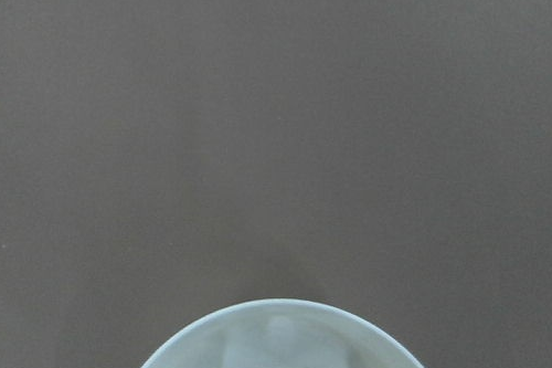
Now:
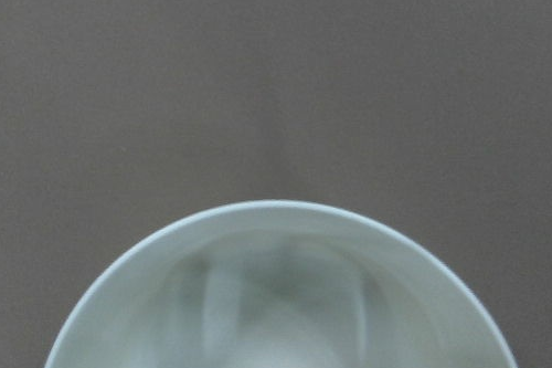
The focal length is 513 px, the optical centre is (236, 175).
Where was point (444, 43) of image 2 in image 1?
[416, 164]
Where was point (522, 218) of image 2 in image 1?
[478, 305]
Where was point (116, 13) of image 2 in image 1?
[158, 135]
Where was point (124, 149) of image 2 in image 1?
[162, 244]
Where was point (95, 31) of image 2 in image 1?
[141, 149]
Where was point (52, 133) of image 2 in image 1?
[105, 230]
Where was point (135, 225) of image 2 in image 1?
[170, 306]
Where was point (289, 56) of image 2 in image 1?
[295, 172]
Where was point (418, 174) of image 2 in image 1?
[396, 268]
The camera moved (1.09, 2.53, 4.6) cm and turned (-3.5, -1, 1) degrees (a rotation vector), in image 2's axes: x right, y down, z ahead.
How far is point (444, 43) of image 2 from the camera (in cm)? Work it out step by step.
Same point in image 1: (416, 164)
Lens distortion: small
Corrected for the turn = (416, 164) rotated by (3.5, 1, -1) degrees = (426, 129)
Shift in y = 129 - 43 = 86 px
Pixels from centre = 129 - 175 = -46 px
Depth = (focal length · move down - pixels from centre · move ahead) / shift = (513 · 2.53 - (-46) · 4.6) / 86 = (1297.89 - (-211.6)) / 86 = 1509.49 / 86 = 17.6 cm
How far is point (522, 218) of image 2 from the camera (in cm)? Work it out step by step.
Same point in image 1: (478, 305)
Lens distortion: small
Corrected for the turn = (478, 305) rotated by (3.5, 1, -1) degrees = (488, 269)
Shift in y = 269 - 218 = 51 px
Pixels from centre = 269 - 175 = 94 px
Depth = (focal length · move down - pixels from centre · move ahead) / shift = (513 · 2.53 - 94 · 4.6) / 51 = (1297.89 - 432.4) / 51 = 865.49 / 51 = 17.0 cm
